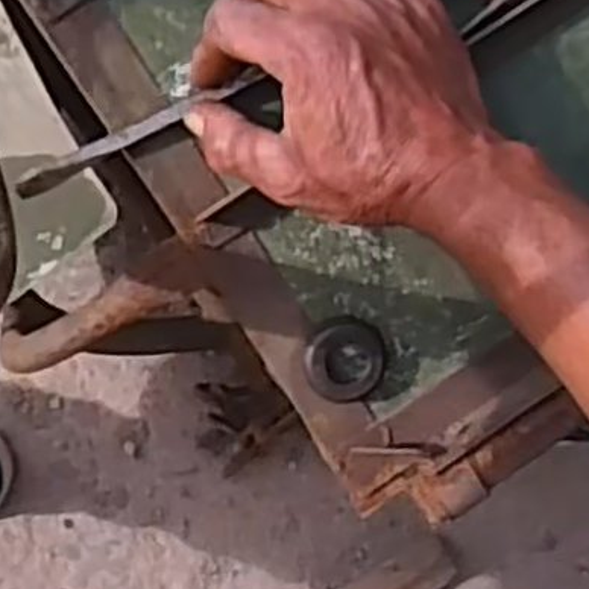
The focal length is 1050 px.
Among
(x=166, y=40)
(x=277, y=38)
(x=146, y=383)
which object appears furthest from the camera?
(x=146, y=383)

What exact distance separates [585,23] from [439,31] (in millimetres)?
93

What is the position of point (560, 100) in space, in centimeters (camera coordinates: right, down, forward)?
(12.8, -9.3, 49.1)

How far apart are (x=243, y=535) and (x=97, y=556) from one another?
0.10 meters

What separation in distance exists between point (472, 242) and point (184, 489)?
0.44m

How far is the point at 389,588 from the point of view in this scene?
0.76 meters

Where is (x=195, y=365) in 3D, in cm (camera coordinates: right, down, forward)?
(-7.1, 5.1, 77.9)

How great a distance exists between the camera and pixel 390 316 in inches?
19.71

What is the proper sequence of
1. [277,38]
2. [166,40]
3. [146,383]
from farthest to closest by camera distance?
[146,383], [166,40], [277,38]

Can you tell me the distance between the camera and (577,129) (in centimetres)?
49.4

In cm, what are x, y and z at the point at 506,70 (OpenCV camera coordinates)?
(10.1, -10.7, 48.9)

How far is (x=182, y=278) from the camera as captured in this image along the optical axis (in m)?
0.51

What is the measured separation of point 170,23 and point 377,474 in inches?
9.15

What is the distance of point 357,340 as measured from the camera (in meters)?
0.49

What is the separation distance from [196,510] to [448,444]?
1.073 ft

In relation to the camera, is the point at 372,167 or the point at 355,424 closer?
the point at 372,167

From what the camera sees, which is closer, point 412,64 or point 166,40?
point 412,64

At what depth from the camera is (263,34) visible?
41.3 centimetres

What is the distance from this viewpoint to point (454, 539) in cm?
77.6

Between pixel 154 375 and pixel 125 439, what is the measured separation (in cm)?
5.0

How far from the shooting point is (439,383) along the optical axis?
0.51 m

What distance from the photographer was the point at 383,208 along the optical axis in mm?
423

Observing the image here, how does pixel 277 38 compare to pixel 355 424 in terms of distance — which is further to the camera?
pixel 355 424
